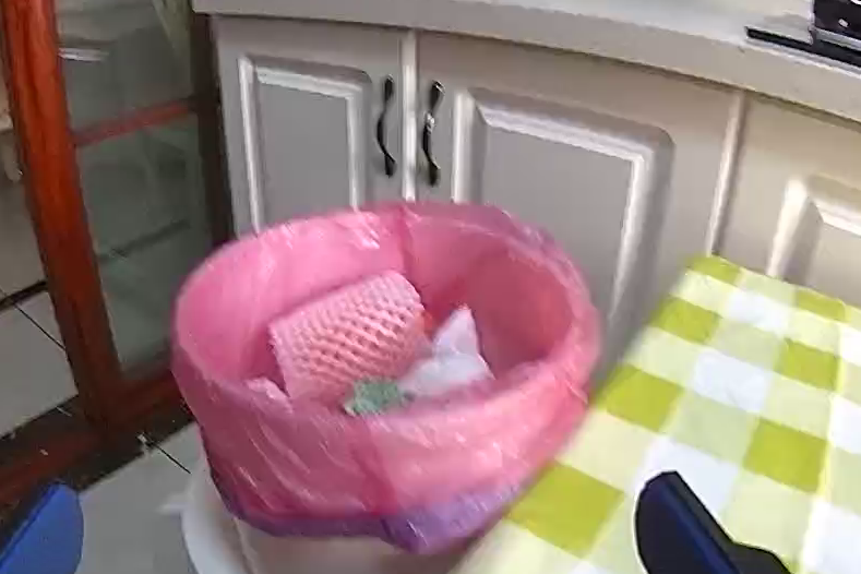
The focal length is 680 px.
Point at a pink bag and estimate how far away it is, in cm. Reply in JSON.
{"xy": [419, 475], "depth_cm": 30.6}
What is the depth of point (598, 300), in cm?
73.0
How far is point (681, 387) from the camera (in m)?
0.42
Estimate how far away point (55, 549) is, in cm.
9.8
